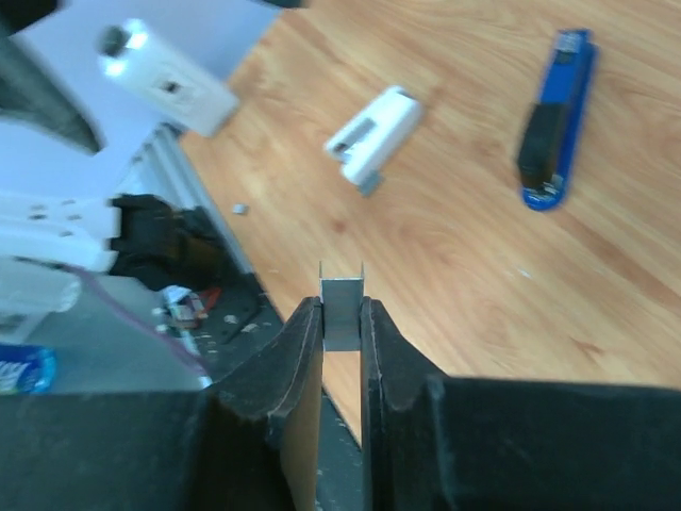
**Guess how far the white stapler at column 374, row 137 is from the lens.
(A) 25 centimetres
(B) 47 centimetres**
(B) 47 centimetres

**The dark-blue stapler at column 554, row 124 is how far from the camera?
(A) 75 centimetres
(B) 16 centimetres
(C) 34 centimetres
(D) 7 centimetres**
(C) 34 centimetres

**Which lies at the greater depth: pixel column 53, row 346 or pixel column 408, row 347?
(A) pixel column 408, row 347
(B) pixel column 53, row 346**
(B) pixel column 53, row 346

